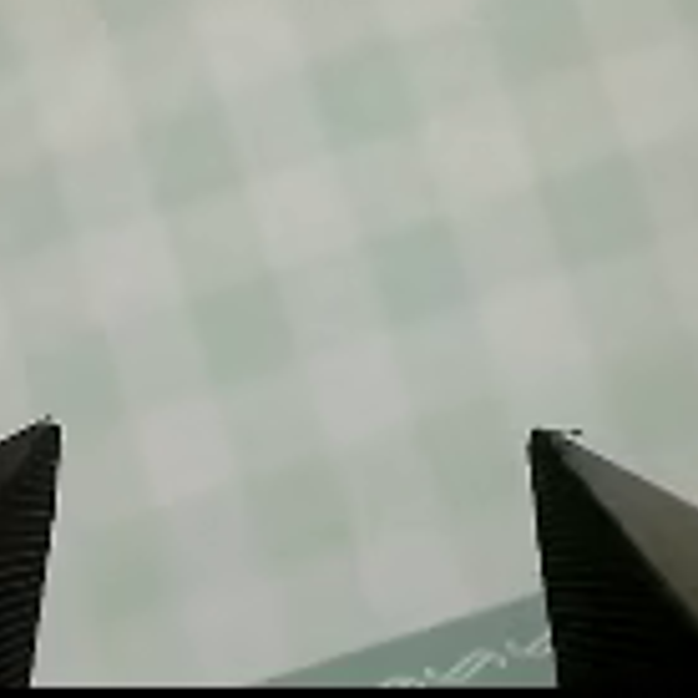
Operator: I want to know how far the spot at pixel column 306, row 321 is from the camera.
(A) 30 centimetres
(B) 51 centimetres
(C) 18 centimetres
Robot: B
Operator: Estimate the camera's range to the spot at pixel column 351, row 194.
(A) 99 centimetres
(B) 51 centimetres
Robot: B
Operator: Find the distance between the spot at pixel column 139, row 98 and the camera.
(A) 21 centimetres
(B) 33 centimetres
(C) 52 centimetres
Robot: C
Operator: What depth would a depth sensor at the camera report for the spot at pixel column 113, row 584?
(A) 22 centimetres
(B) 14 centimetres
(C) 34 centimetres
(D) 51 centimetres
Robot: D
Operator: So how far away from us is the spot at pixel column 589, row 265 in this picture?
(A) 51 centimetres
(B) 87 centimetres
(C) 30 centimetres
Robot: A
